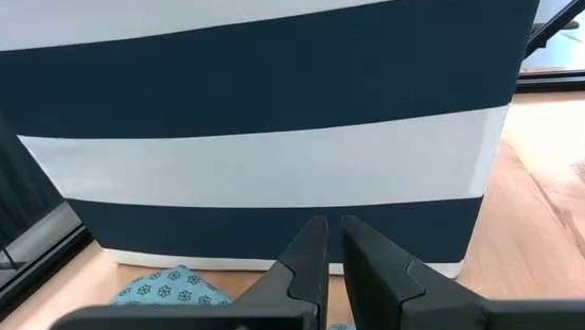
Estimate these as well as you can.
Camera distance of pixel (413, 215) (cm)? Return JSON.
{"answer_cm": 24.6}
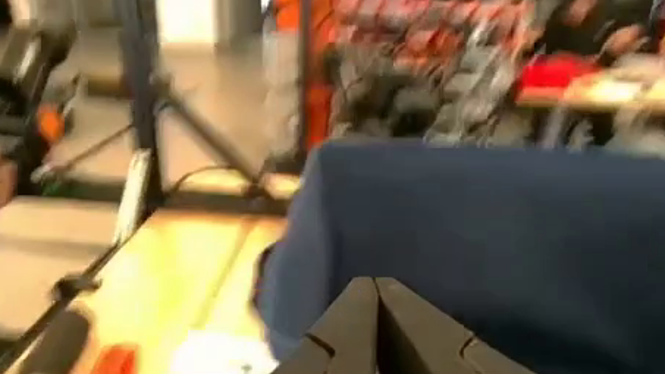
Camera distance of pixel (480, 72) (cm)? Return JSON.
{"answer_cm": 216.2}
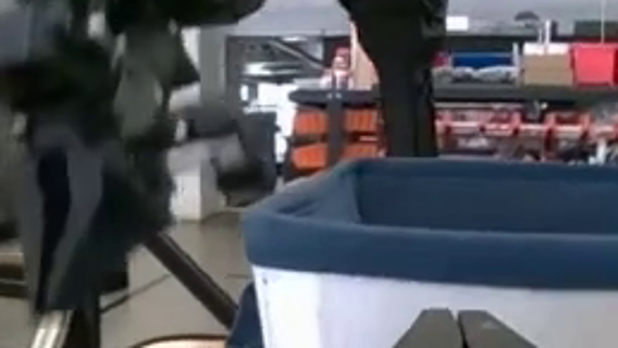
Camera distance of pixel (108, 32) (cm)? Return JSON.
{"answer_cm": 40.3}
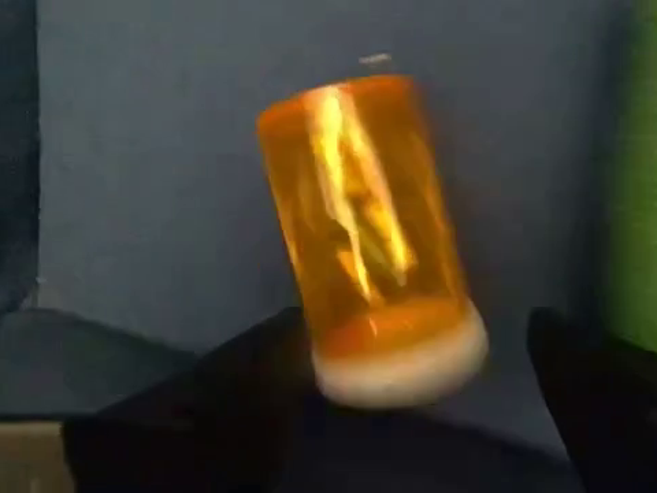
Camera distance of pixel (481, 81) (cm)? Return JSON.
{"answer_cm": 11.7}
